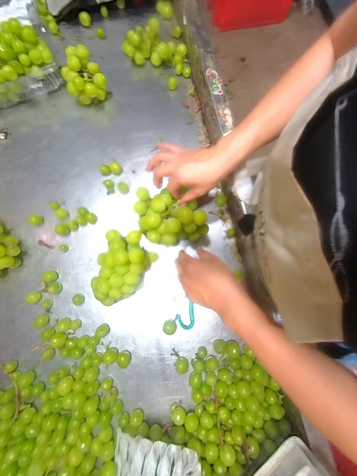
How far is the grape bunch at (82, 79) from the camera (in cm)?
47.2
